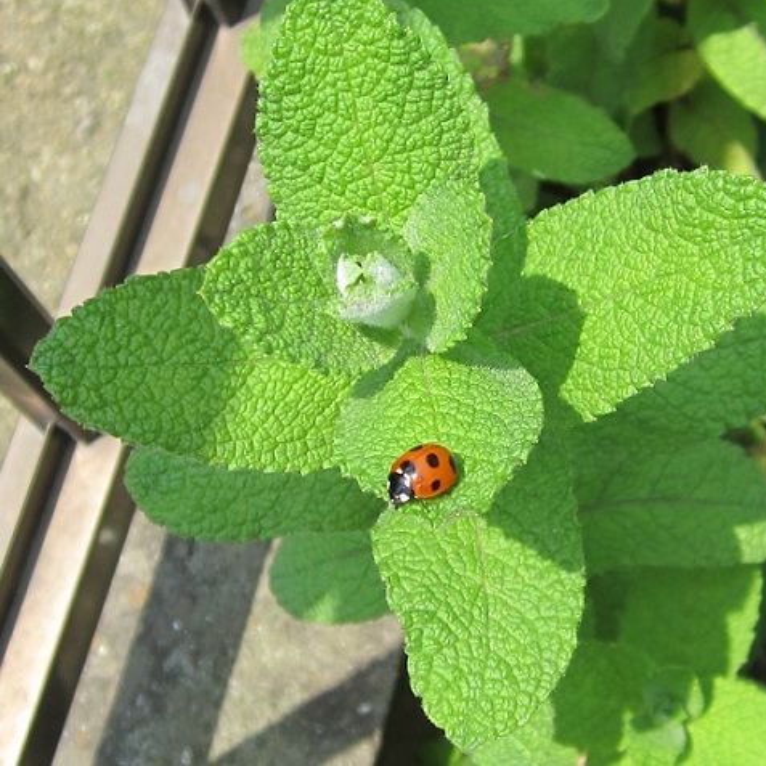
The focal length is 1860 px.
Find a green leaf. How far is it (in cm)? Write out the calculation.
Pixel: (187, 381)
Opposite edges: (52, 333), (331, 435)
Span in pixels = √((331 − 52)² + (435 − 333)²) = 297 px
Actual span ≈ 3.1 cm
Depth = focal length × actual span ÷ span in pixels = 1860 × 3.1 ÷ 297 = 19.4 cm
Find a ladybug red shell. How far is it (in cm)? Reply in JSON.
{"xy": [421, 474], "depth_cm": 17.9}
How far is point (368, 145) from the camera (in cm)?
19.4
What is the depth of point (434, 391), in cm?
18.9
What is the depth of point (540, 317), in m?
0.20
